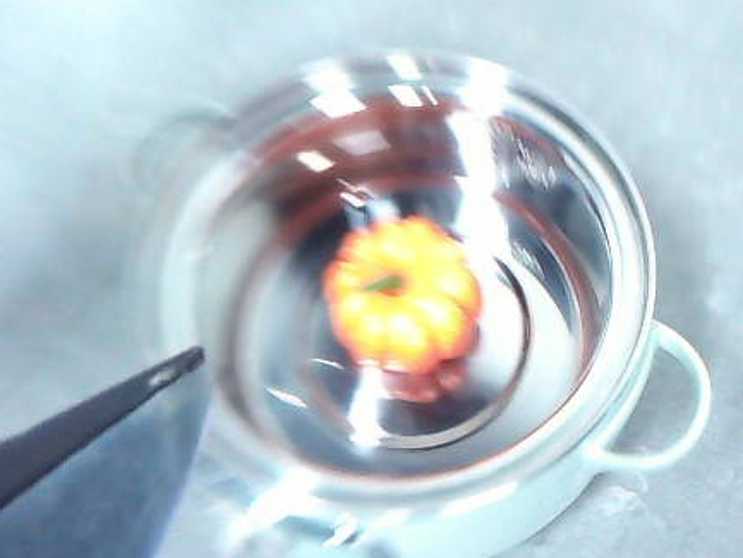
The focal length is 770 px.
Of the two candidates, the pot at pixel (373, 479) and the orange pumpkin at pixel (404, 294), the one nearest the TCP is the pot.
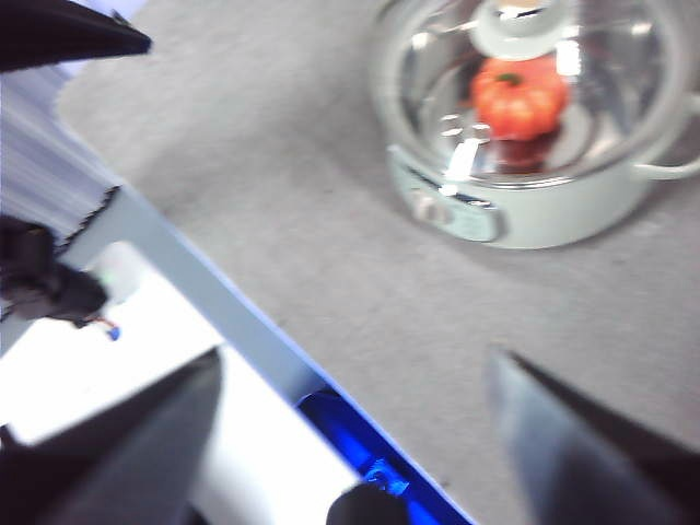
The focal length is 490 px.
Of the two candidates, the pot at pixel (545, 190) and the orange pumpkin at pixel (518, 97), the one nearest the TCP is the pot.
